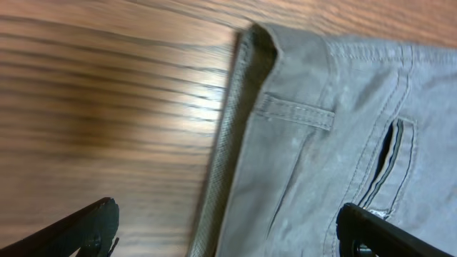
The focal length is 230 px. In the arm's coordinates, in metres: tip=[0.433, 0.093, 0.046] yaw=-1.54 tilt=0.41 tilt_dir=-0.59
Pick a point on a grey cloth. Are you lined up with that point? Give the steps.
Grey cloth: at (350, 138)
Where the gripper would land: (207, 172)
Error right in the image ~ 0.107 m
Error up in the image ~ 0.017 m
Image right, in the arm's axes = (cos(yaw), sin(yaw)) = (cos(-1.54), sin(-1.54)) = (0.031, -1.000)
Image up, in the arm's axes = (-sin(yaw), cos(yaw)) = (1.000, 0.031)
Move = error right * image right + error up * image up = 0.107 * (0.031, -1.000) + 0.017 * (1.000, 0.031) = (0.020, -0.106) m
Goal = tip + move = (0.433, 0.093) + (0.020, -0.106) = (0.453, -0.013) m
Length of the move = sqrt(0.020**2 + (-0.106)**2) = 0.108 m
Lined up (within 0.02 m)? 0.108 >= 0.02, so no
